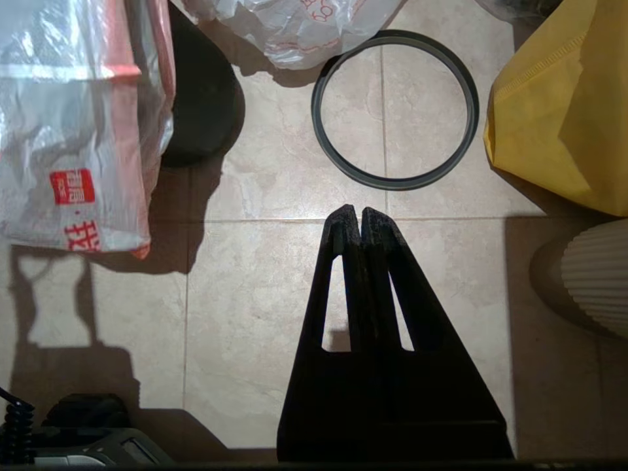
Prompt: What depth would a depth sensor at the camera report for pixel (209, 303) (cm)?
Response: Approximately 63.9 cm.

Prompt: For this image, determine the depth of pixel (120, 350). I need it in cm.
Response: I'd estimate 63.7 cm.

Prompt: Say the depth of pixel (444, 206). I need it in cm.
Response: Depth: 63.8 cm.

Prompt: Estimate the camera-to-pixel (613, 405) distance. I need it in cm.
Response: I'd say 59.2 cm.

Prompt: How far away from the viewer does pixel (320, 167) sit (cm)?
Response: Pixel (320, 167) sits about 65.5 cm away.

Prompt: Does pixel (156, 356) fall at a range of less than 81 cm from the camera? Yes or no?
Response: yes

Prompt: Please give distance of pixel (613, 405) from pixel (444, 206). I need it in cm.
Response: Around 37.8 cm.

